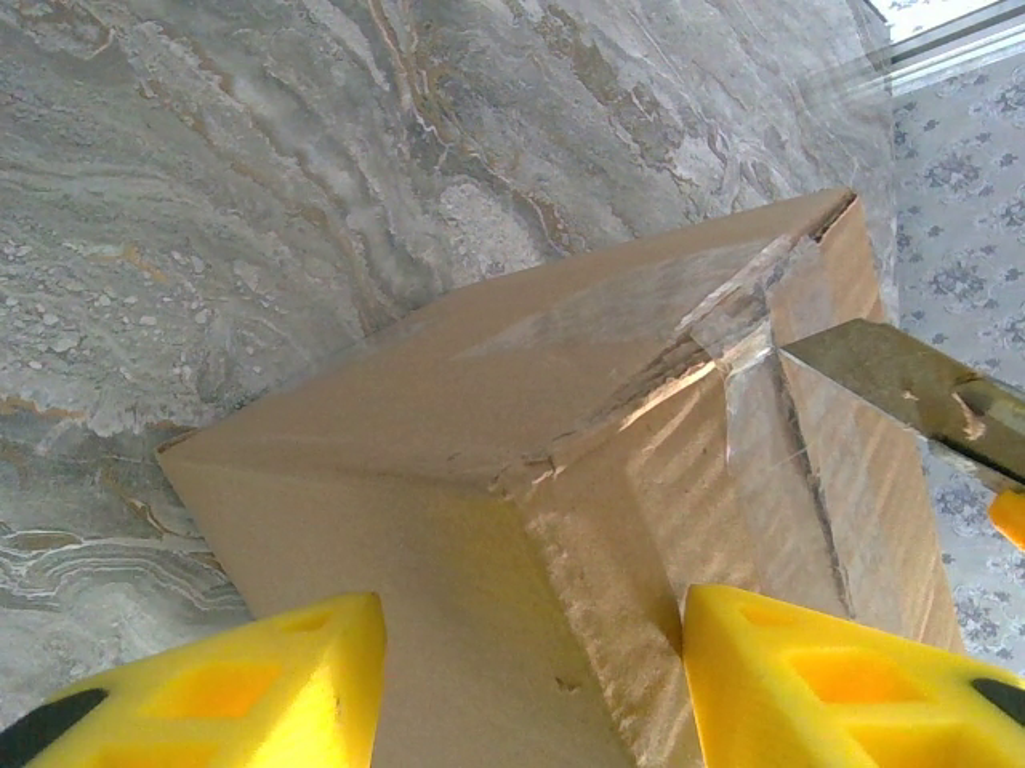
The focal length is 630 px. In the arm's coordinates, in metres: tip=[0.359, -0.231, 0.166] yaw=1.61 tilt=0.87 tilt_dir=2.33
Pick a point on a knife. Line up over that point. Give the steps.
Knife: at (897, 381)
Spot straight below the gripper: (529, 621)
Offset right in the picture ≈ 0.039 m
Offset up in the picture ≈ 0.035 m
Picture right, in the arm's axes = (cos(yaw), sin(yaw)) = (cos(1.61), sin(1.61)) = (-0.039, 0.999)
Picture up, in the arm's axes = (-sin(yaw), cos(yaw)) = (-0.999, -0.039)
Move = offset right * picture right + offset up * picture up = 0.039 * (-0.039, 0.999) + 0.035 * (-0.999, -0.039) = (-0.036, 0.038) m
Target = tip + move = (0.359, -0.231) + (-0.036, 0.038) = (0.323, -0.193) m
Length of the move = sqrt((-0.036)^2 + 0.038^2) = 0.052 m
Lined up before the move (within 0.02 m)? 0.052 >= 0.02, so no
